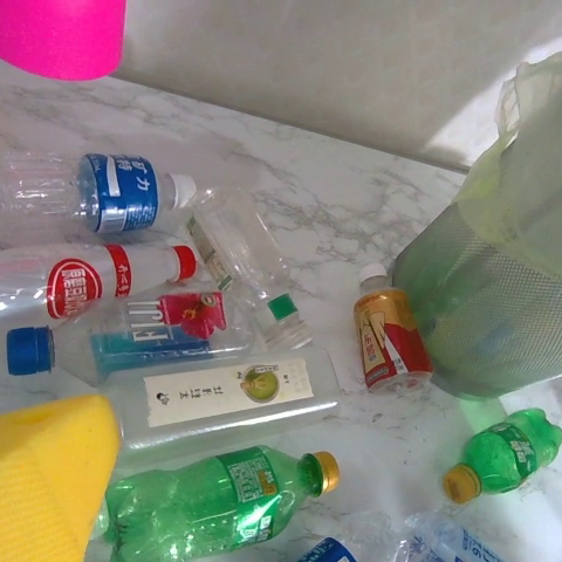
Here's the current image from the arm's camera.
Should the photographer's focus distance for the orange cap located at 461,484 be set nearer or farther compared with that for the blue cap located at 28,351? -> Farther.
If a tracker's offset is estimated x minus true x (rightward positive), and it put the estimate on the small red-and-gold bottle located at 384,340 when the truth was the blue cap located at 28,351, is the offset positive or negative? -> Positive.
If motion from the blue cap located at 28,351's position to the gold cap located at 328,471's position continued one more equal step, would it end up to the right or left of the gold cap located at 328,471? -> Right.
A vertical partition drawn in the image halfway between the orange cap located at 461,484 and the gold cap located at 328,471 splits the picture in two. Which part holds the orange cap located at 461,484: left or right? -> Right.
